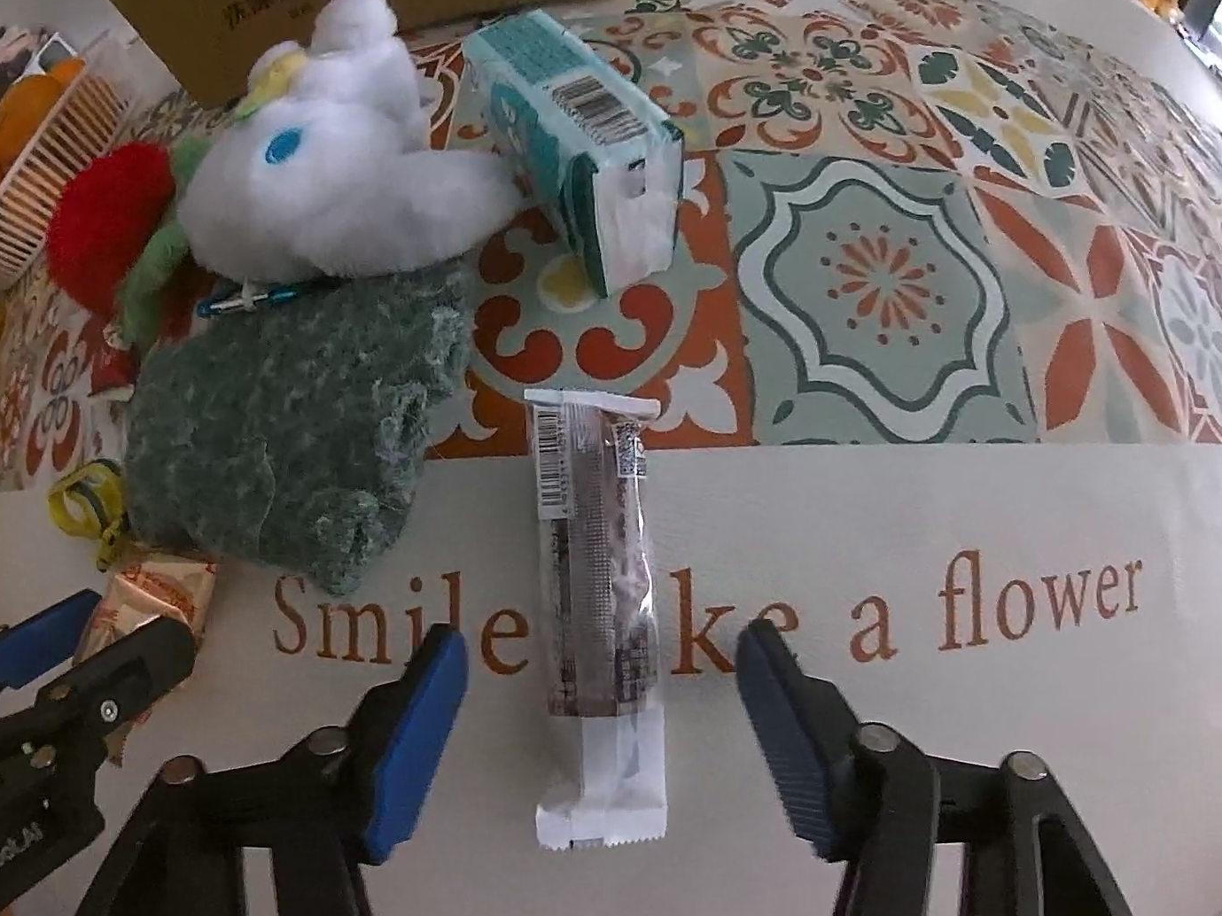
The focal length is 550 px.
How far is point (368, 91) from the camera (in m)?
0.113
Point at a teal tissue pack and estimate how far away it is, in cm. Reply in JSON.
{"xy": [598, 150], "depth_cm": 9.3}
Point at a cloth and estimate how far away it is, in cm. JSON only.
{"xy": [278, 434], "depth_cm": 11.1}
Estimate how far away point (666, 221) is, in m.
0.120
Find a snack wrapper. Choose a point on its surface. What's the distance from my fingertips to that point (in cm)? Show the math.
Where the fingertips would meet: at (604, 640), depth ≈ 12.9 cm
Snack wrapper: at (598, 582), depth ≈ 11.7 cm
Forward = object depth − fingertip depth = 11.7 − 12.9 = -1.2 cm
Right of the fingertips ≈ -0.1 cm
Down from the fingertips ≈ -1.7 cm
Distance = √(forward² + right² + down²) = √((-1.2)² + (-0.1)² + (-1.7)²) = 2.1 cm
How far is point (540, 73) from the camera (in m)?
0.099
